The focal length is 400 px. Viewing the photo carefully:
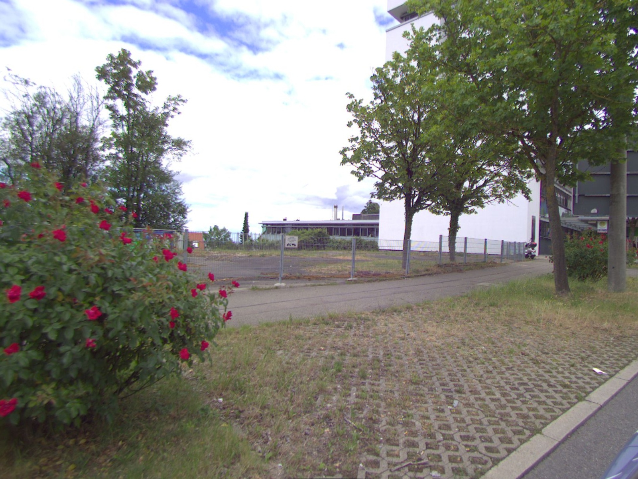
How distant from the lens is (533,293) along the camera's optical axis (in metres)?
9.00

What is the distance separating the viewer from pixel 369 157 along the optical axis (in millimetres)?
14740

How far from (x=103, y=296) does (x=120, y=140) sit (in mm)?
27968

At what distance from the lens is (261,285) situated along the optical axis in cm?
999

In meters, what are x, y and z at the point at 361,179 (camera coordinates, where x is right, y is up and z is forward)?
(1.85, 2.48, 17.01)

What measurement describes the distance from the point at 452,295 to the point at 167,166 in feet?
95.7

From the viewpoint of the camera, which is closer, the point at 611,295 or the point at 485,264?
the point at 611,295

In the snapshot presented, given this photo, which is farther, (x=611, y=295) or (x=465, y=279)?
(x=465, y=279)

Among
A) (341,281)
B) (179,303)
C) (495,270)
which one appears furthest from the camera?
(495,270)

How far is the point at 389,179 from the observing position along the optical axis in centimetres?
1509

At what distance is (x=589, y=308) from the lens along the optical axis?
7.54 metres

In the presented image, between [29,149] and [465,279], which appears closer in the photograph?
[465,279]

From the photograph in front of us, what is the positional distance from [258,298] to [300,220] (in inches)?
2333

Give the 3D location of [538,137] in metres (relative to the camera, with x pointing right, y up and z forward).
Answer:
(5.64, 2.50, 9.96)

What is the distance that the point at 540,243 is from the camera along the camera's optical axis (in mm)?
30386

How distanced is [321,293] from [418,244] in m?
27.4

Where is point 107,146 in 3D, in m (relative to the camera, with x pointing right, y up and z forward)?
(-14.22, 6.00, 27.01)

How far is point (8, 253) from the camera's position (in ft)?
7.38

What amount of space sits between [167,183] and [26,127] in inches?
387

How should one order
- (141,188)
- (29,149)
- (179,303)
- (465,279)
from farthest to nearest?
(141,188)
(29,149)
(465,279)
(179,303)

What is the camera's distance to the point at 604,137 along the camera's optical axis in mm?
8380

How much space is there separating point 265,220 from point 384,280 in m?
63.4

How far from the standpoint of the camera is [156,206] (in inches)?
1245
